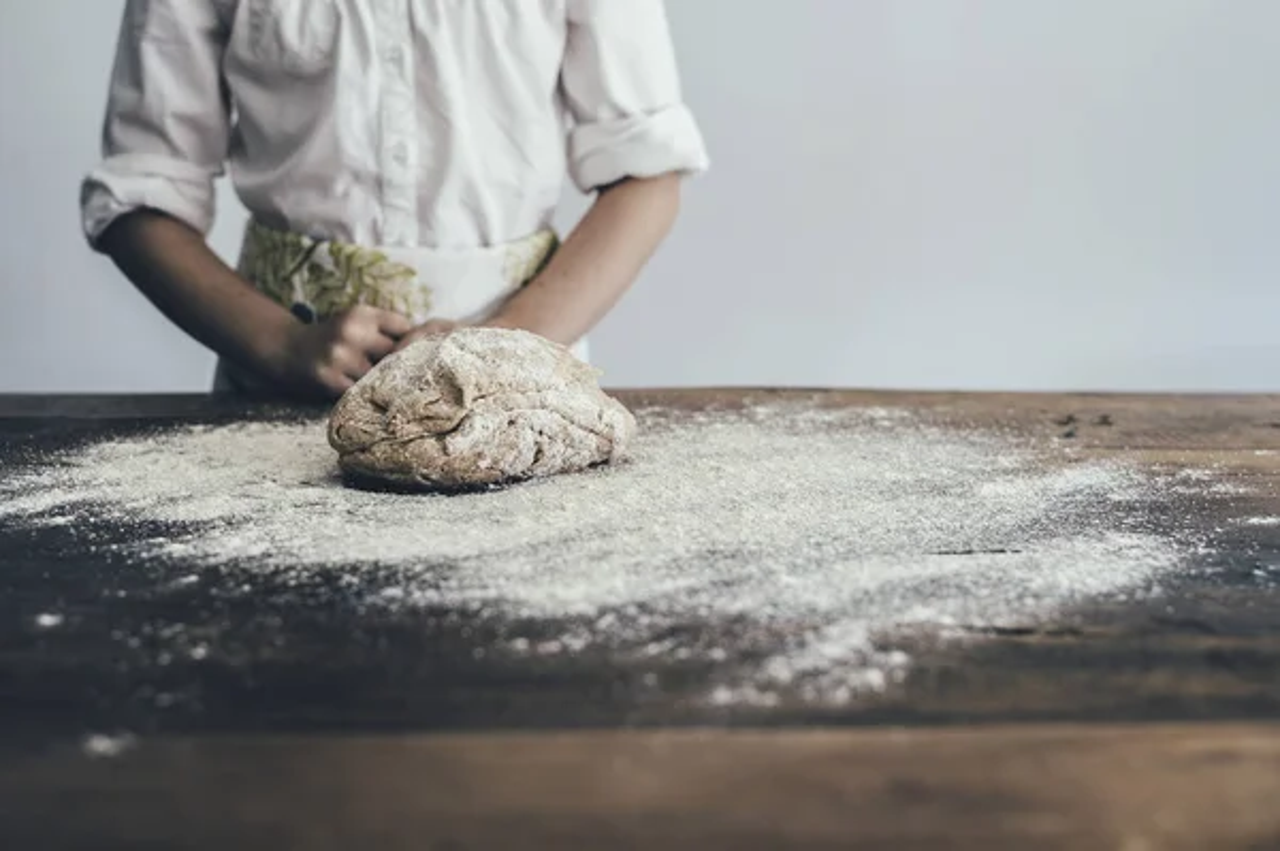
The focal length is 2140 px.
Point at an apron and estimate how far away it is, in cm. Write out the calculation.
Position in the image: (385, 282)
Edges: (261, 291), (547, 261)
Apparent span = sqrt((547 - 261)**2 + (291 - 261)**2) = 288 px
True span ~ 29.0 cm
Depth = focal length * true span / apparent span = 2140 * 29.0 / 288 = 215.5 cm
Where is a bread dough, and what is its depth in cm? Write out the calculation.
Position in the image: (478, 414)
Edges: (329, 421), (630, 412)
Apparent span = sqrt((630 - 329)**2 + (421 - 412)**2) = 301 px
True span ~ 24.2 cm
Depth = focal length * true span / apparent span = 2140 * 24.2 / 301 = 172.1 cm
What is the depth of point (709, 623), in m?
1.386
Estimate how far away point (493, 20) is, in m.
2.168
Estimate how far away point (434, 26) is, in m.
2.141
